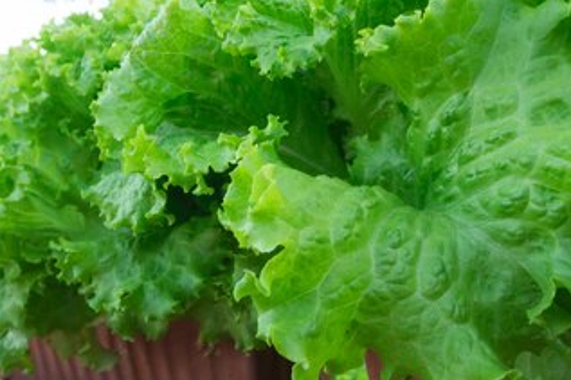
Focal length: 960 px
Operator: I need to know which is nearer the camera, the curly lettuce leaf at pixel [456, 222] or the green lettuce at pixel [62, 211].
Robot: The curly lettuce leaf
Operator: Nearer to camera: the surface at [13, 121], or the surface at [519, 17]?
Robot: The surface at [519, 17]
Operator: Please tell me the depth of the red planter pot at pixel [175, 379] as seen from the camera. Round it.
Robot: Approx. 82cm
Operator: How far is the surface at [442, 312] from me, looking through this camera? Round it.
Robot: Approx. 52cm
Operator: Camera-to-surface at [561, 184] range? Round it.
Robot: Approx. 50cm
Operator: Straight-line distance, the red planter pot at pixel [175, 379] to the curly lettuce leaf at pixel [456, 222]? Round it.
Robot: Approx. 37cm
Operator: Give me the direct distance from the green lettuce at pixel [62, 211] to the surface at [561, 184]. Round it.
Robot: Approx. 39cm
